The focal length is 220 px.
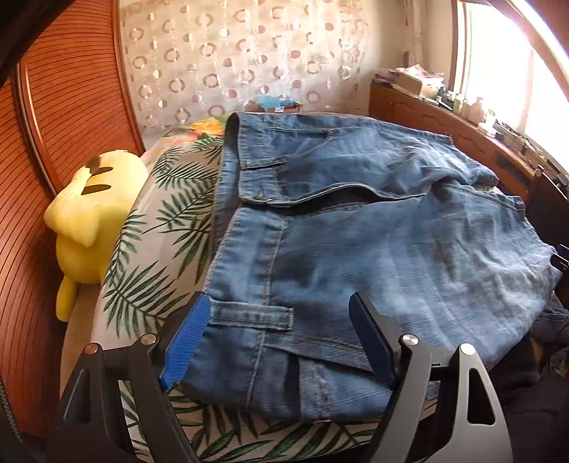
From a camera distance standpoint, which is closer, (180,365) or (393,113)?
(180,365)

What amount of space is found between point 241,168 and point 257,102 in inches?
72.02

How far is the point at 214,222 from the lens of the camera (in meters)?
0.198

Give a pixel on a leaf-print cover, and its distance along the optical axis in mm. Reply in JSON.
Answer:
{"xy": [159, 213], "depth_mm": 225}

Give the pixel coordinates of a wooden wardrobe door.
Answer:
[71,89]

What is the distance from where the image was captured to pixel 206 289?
0.132 meters

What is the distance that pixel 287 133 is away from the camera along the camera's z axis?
0.326m

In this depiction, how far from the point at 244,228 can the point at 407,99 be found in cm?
189.8

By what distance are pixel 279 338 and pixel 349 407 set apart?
0.056 metres

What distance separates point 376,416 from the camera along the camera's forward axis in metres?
0.082

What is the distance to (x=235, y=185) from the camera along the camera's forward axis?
0.754ft

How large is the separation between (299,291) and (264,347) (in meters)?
0.042

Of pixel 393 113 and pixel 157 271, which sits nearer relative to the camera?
pixel 157 271

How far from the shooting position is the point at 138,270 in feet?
0.561

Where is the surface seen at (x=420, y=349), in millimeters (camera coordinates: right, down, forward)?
(51, 40, 61)

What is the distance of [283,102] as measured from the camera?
1642 mm

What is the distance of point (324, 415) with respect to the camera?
85 millimetres

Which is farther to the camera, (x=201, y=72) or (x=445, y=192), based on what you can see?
(x=201, y=72)

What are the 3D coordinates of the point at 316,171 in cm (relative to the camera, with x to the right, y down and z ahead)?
(4.2, -7.7, 23.9)

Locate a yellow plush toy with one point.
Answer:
[89,213]
